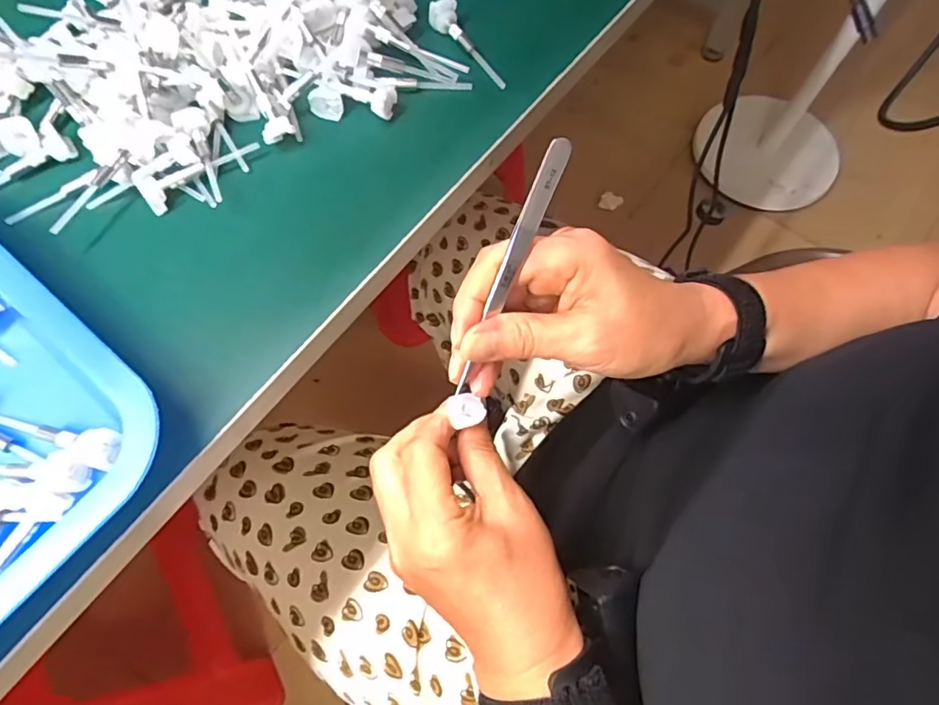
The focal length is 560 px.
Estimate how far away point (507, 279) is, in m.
0.251
